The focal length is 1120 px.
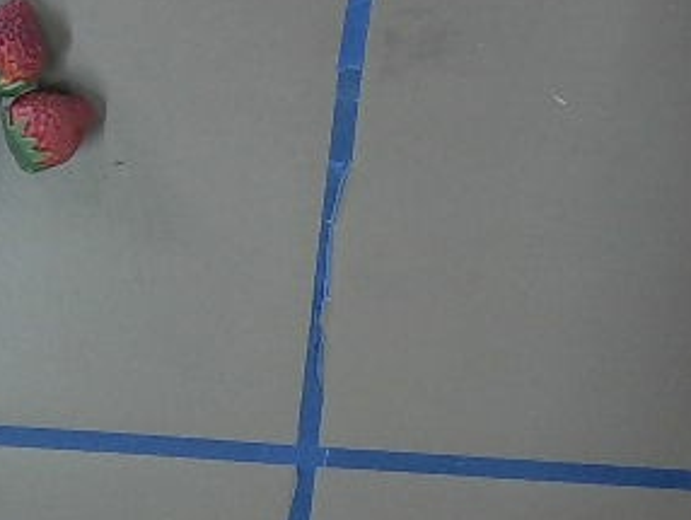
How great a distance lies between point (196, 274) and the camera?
1.577 feet

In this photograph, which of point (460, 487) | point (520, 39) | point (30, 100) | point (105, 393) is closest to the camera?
point (30, 100)

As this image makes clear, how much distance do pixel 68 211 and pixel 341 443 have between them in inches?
6.31

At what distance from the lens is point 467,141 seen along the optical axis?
47.3 cm

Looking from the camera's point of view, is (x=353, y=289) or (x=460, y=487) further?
(x=460, y=487)

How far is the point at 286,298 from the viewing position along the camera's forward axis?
1.601 feet

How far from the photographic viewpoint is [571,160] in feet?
1.574

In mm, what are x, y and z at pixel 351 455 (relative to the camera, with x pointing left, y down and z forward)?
(-2, 87, 516)

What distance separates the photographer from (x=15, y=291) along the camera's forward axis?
0.476m

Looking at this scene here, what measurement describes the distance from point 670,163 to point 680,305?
65 millimetres

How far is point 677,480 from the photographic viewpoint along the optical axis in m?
0.535

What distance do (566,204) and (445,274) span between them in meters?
0.059

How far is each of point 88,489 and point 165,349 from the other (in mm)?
77

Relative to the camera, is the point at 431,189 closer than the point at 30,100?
No

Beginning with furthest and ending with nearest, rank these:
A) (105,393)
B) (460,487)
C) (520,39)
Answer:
1. (460,487)
2. (105,393)
3. (520,39)

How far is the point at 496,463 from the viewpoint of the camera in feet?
1.717

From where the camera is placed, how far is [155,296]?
482mm

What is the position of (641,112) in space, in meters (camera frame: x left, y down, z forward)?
(-0.123, -0.062, 0.476)

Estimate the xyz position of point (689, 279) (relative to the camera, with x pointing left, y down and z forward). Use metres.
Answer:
(-0.149, 0.008, 0.503)

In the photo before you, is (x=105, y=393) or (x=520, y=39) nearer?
(x=520, y=39)

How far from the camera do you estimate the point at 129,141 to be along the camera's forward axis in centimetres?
45.9

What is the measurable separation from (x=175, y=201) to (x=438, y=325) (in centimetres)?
12.7

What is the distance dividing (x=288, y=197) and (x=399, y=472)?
5.49 inches
